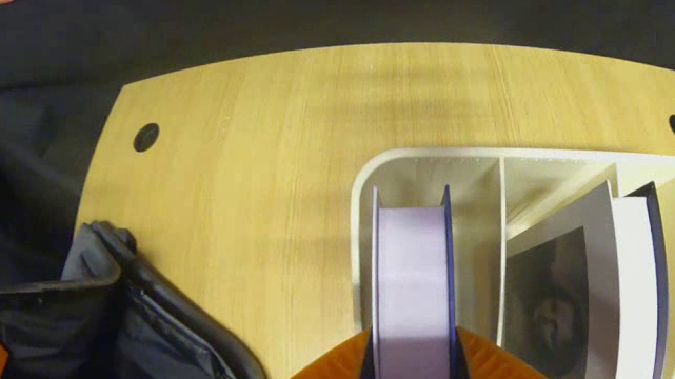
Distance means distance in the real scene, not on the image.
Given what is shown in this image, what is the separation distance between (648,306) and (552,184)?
0.134 meters

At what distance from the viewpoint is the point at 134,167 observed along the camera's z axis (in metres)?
0.488

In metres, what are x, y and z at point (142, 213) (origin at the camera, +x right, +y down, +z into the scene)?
(-0.300, 0.037, 0.452)

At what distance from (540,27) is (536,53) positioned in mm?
58

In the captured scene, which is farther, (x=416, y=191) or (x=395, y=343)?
(x=416, y=191)

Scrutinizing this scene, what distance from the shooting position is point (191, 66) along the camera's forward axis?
1.699 ft

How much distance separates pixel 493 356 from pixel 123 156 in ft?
1.999

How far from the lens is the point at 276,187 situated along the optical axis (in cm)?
41.0

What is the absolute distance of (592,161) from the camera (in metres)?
0.169

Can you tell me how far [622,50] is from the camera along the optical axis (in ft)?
1.075

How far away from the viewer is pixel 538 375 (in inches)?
3.33

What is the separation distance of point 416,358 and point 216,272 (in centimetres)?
32.9

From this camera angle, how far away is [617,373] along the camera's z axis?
0.286ft

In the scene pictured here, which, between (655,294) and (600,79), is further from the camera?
(600,79)

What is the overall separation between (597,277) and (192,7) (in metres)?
0.512

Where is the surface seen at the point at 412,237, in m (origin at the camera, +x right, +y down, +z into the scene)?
(0.033, 0.024, 0.148)

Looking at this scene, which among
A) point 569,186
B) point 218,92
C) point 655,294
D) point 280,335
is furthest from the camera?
point 218,92

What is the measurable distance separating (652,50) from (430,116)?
1.263ft

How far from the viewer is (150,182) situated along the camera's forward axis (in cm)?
46.7

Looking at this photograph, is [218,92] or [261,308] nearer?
[261,308]

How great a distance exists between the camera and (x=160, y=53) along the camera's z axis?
0.459 m

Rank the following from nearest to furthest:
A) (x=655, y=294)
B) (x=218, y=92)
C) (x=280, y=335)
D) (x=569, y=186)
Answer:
(x=655, y=294)
(x=569, y=186)
(x=280, y=335)
(x=218, y=92)

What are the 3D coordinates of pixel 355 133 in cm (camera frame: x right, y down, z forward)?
(2.1, -7.8, 41.2)
